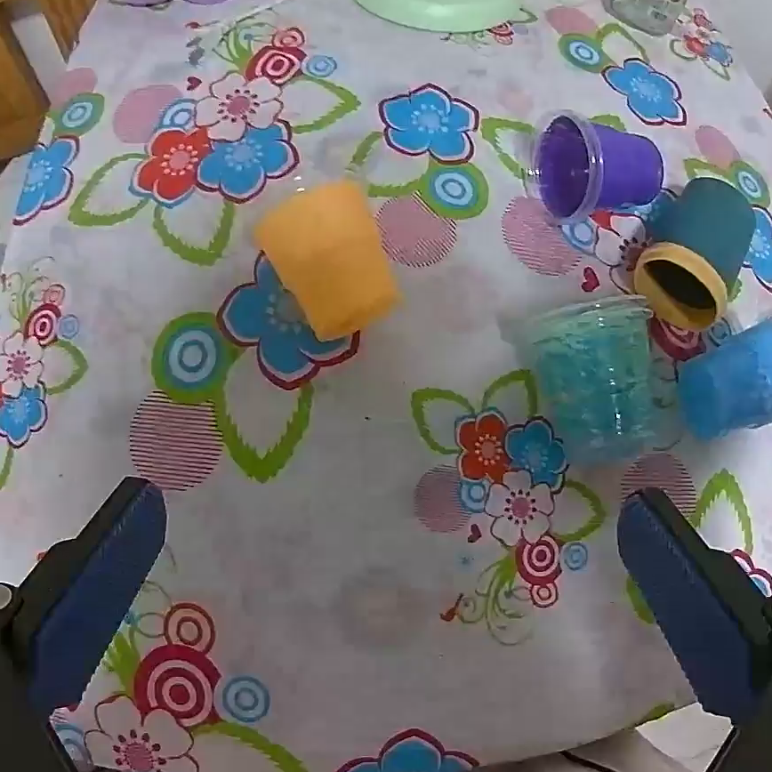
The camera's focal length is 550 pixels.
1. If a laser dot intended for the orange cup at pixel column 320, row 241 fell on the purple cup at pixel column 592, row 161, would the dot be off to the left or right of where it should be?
right
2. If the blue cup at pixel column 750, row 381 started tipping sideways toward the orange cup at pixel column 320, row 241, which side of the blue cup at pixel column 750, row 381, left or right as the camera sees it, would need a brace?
left
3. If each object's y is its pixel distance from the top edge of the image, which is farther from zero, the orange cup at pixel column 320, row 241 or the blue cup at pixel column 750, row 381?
the blue cup
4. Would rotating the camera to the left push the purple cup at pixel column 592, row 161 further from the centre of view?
yes
